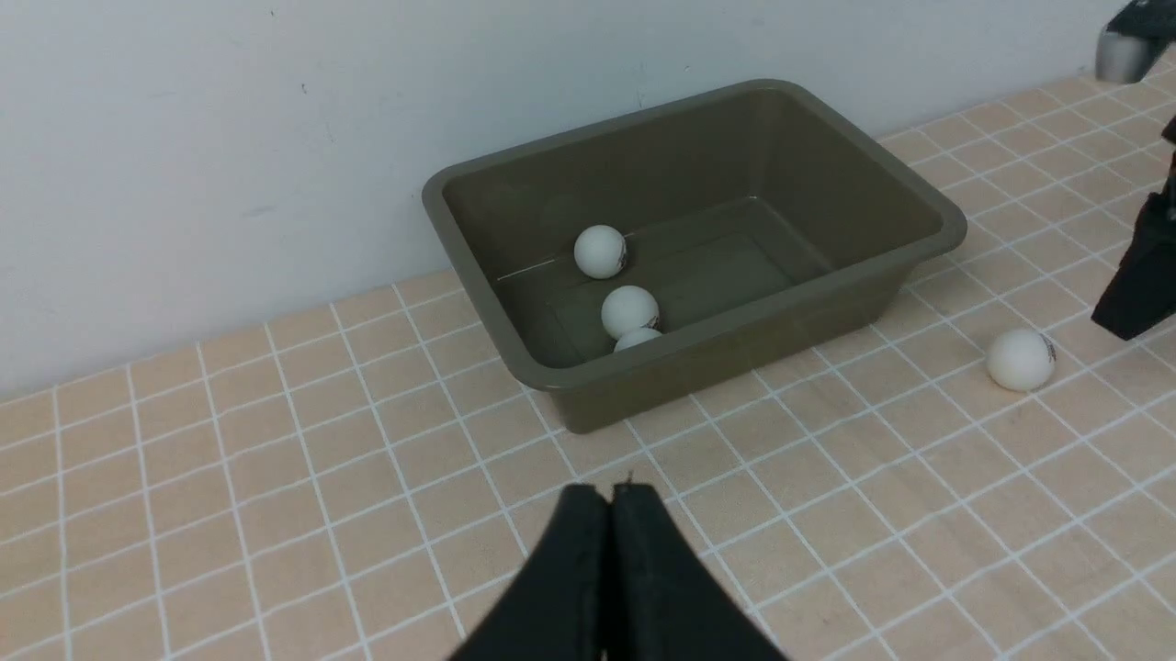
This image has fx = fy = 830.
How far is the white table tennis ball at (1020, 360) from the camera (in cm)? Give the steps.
Actual size: about 4.0 cm
Edges: (1011, 390), (1031, 330)
Size in the image = sqrt((1031 - 1011)^2 + (390 - 330)^2) = 63 px
Distance from the camera = focal length * actual size / size in the image = 830 * 4.0 / 63 = 52.7 cm
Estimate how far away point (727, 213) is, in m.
0.68
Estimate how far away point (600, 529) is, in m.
0.10
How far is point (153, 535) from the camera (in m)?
0.49
